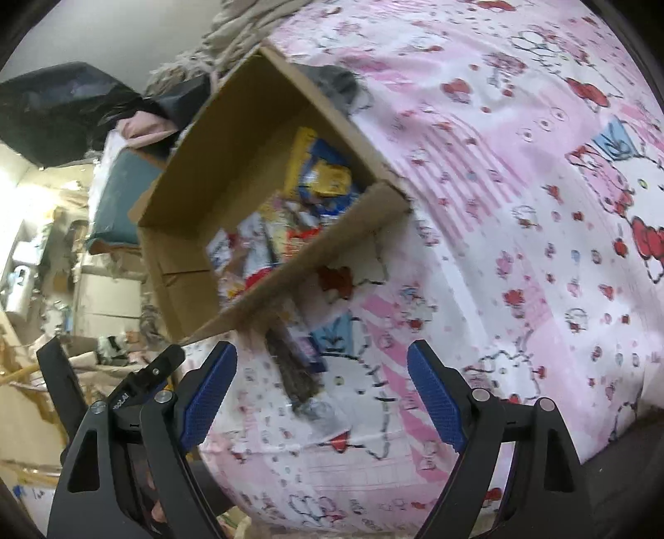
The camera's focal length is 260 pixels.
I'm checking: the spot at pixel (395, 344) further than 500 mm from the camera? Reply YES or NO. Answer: NO.
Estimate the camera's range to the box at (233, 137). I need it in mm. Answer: Approximately 248 mm.
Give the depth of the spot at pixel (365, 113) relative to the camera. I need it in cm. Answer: Approximately 24.5 cm.
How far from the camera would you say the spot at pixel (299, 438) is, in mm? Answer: Approximately 233 mm.
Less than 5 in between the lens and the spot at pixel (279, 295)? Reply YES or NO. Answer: NO.
